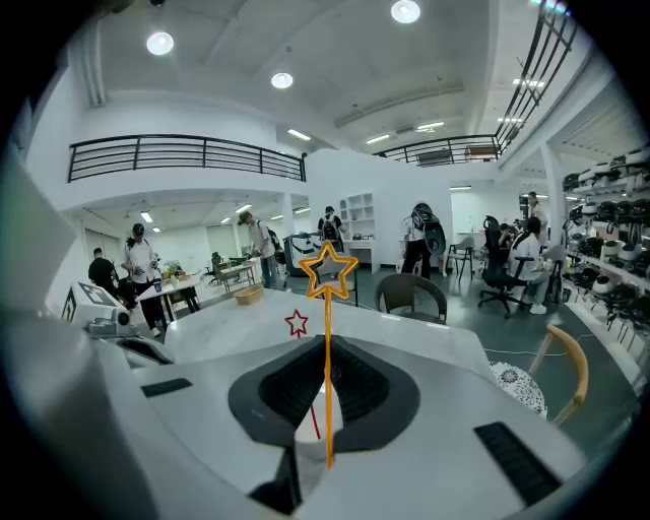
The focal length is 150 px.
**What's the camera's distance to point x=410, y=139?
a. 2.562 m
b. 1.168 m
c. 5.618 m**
c. 5.618 m

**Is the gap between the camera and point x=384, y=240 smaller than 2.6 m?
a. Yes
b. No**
b. No

